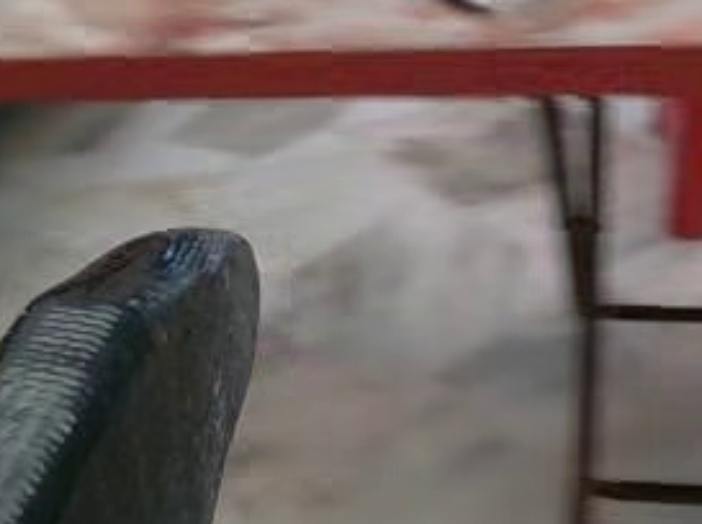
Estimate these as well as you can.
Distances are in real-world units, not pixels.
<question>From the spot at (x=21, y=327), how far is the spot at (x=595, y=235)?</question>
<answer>Roughly 783 mm.</answer>
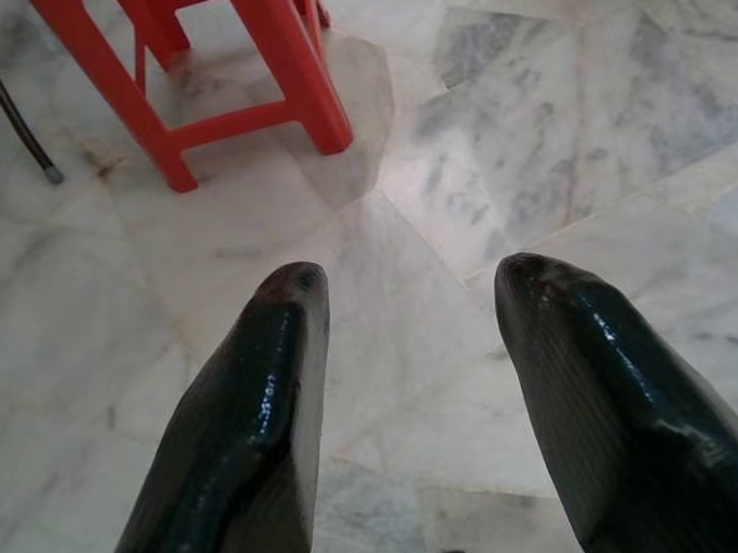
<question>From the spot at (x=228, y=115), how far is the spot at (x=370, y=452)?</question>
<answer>Roughly 555 mm.</answer>
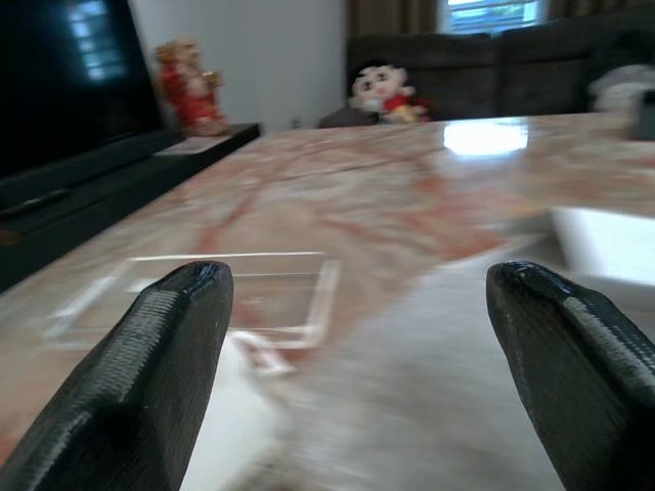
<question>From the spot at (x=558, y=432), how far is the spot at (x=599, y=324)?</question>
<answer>Roughly 21 mm.</answer>
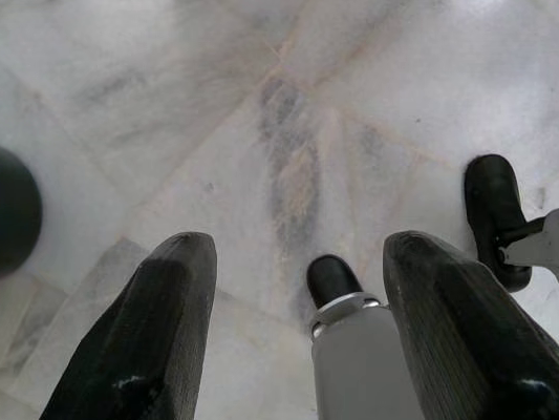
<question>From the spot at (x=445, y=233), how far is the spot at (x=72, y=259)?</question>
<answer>Roughly 585 mm.</answer>
